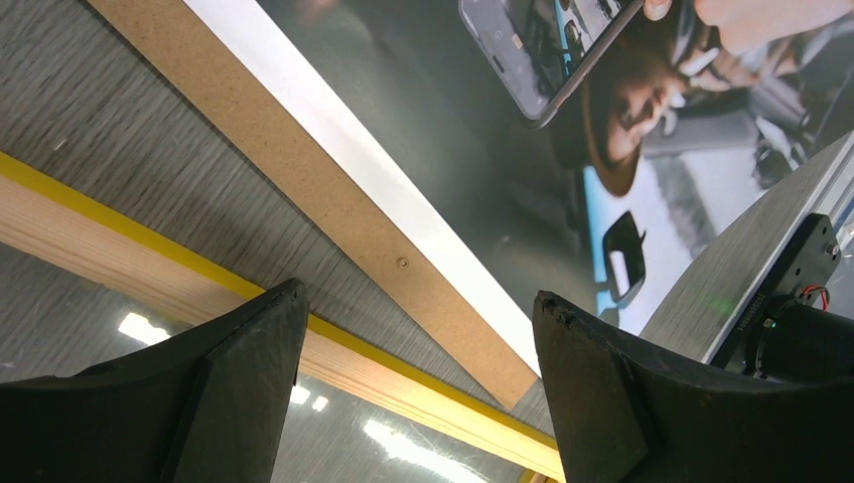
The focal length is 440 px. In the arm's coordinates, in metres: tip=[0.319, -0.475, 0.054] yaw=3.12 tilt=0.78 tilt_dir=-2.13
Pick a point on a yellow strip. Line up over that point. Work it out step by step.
Yellow strip: at (25, 173)
Where the gripper would land: (381, 270)
Gap right in the picture ≈ -0.105 m
Gap up in the picture ≈ 0.043 m
Picture right, in the arm's axes = (cos(yaw), sin(yaw)) = (cos(3.12), sin(3.12)) = (-1.000, 0.022)
Picture up, in the arm's axes = (-sin(yaw), cos(yaw)) = (-0.022, -1.000)
Move = gap right × picture right + gap up × picture up = -0.105 × (-1.000, 0.022) + 0.043 × (-0.022, -1.000) = (0.104, -0.045) m
New position = tip + move = (0.319, -0.475) + (0.104, -0.045) = (0.423, -0.520) m
Distance to move = √(0.104² + (-0.045)²) = 0.113 m
Lined up before the move (within 0.02 m)? 0.113 ≥ 0.02, so no
